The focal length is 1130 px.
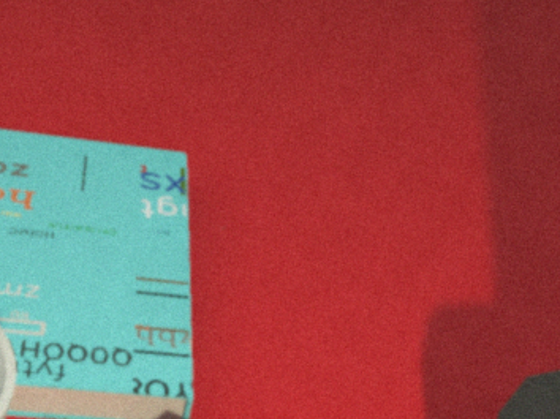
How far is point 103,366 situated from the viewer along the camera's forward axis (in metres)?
0.46

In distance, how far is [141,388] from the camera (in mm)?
454

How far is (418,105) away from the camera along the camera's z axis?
0.74 meters

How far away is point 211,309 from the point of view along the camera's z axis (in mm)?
531

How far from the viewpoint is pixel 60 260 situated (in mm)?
509

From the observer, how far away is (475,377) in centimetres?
52.9

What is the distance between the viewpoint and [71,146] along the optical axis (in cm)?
58.4

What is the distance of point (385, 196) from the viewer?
0.64 m

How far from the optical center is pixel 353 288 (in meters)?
0.56
